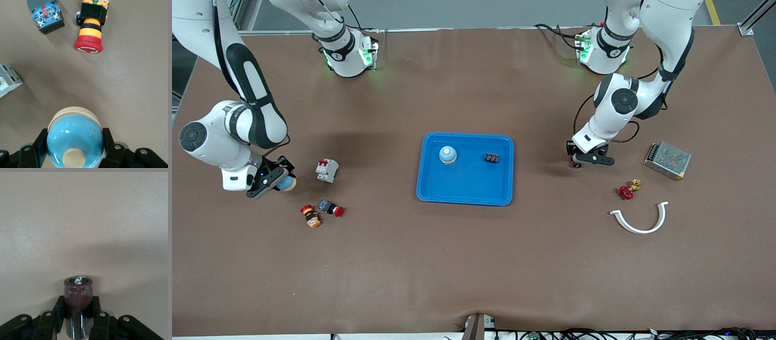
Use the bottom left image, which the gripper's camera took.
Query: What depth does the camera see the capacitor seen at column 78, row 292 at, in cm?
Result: Somewhere near 13.6 cm.
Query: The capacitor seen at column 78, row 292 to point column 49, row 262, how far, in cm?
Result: I'd say 5.4 cm.
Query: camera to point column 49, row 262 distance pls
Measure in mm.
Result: About 162 mm from the camera.
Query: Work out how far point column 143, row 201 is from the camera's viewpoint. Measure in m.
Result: Maybe 0.158 m.
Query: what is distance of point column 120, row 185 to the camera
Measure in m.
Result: 0.156 m or so.
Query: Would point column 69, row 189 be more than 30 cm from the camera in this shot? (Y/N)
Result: N.
